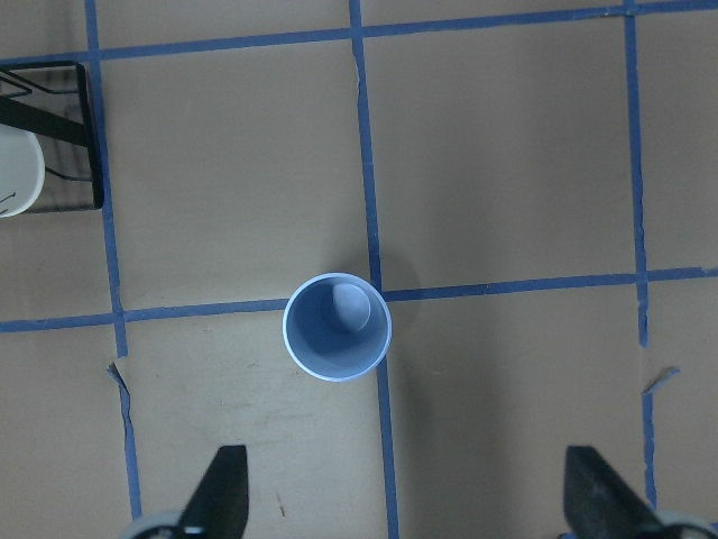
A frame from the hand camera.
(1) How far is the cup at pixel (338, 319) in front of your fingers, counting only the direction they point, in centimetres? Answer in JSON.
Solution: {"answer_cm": 31.8}
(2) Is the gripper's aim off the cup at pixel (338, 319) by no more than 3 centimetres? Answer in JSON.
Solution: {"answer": false}
